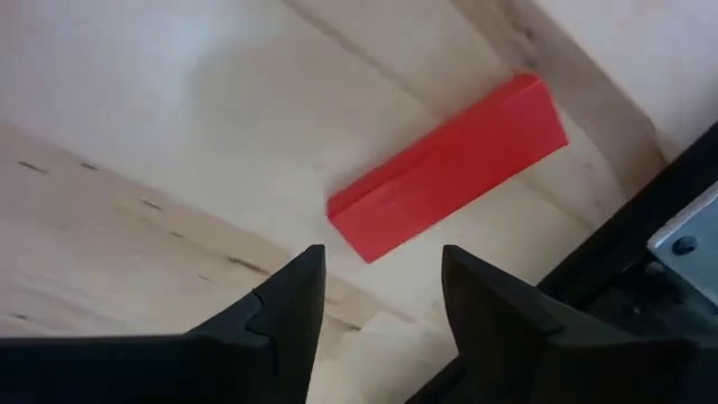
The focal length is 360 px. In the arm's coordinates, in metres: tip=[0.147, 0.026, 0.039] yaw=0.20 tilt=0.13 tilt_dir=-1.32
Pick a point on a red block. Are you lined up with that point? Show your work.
Red block: at (450, 166)
Spot straight below the gripper: (383, 204)
Offset right in the picture ≈ 0.024 m
Offset up in the picture ≈ 0.014 m
Picture right, in the arm's axes = (cos(yaw), sin(yaw)) = (cos(0.20), sin(0.20)) = (0.980, 0.199)
Picture up, in the arm's axes = (-sin(yaw), cos(yaw)) = (-0.199, 0.980)
Move = offset right * picture right + offset up * picture up = 0.024 * (0.980, 0.199) + 0.014 * (-0.199, 0.980) = (0.021, 0.018) m
Target = tip + move = (0.147, 0.026) + (0.021, 0.018) = (0.168, 0.044) m
Length of the move = sqrt(0.021^2 + 0.018^2) = 0.028 m
Lined up (within 0.02 m)? 0.028 >= 0.02, so no
